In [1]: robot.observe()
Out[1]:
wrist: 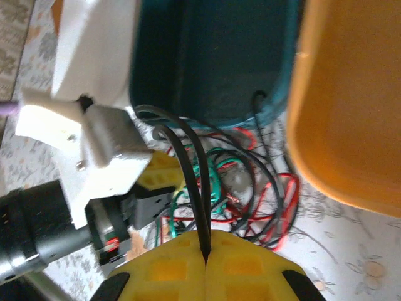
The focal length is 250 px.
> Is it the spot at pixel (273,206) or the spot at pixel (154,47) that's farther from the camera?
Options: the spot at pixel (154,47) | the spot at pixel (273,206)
the spot at pixel (154,47)
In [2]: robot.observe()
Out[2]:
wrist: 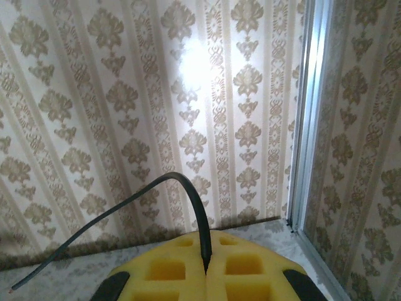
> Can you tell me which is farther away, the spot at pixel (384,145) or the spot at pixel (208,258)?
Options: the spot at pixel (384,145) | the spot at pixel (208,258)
the spot at pixel (384,145)
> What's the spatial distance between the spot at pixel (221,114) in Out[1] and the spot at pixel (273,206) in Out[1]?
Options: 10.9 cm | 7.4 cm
10.9 cm
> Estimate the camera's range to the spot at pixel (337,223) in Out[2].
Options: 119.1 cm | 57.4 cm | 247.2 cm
57.4 cm
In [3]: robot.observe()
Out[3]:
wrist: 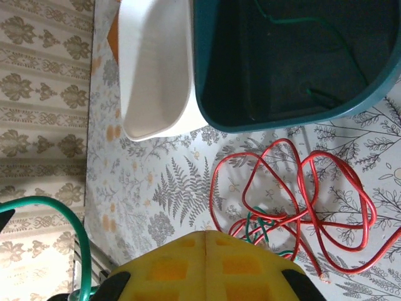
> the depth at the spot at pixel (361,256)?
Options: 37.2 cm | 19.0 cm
19.0 cm
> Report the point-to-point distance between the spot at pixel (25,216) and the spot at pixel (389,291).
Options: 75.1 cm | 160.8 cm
75.1 cm
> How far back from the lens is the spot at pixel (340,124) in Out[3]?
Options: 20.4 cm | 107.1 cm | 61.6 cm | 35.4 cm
20.4 cm
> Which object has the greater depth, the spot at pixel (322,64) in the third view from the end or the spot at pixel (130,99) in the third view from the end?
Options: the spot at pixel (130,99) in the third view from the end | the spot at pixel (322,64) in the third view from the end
the spot at pixel (130,99) in the third view from the end
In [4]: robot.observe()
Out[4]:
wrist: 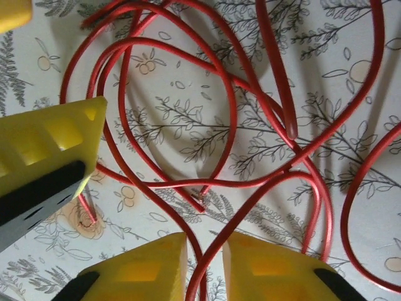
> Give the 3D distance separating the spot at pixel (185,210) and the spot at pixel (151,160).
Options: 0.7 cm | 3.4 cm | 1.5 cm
3.4 cm
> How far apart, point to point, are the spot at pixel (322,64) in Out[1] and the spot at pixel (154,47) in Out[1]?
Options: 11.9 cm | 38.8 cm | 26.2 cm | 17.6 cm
17.6 cm
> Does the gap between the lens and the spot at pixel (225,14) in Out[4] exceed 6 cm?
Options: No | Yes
Yes
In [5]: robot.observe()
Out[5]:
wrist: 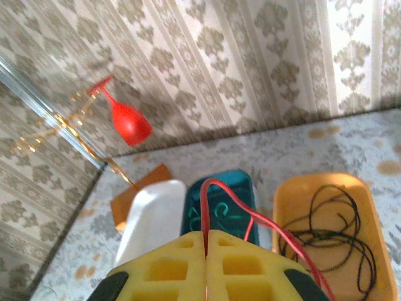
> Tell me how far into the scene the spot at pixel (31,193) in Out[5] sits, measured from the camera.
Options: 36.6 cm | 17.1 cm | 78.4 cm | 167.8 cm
78.4 cm
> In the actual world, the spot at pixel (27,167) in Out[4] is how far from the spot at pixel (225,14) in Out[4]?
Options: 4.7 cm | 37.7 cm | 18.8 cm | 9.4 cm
9.4 cm
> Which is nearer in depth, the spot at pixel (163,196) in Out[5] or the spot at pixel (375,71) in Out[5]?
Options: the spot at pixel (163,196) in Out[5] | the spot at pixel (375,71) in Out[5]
the spot at pixel (375,71) in Out[5]
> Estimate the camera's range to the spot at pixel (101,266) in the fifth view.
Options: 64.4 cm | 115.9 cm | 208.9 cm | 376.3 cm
64.4 cm
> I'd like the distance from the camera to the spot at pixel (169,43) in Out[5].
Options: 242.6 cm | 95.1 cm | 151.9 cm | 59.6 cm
59.6 cm
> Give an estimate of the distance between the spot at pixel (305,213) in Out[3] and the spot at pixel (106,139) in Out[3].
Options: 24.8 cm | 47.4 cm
47.4 cm
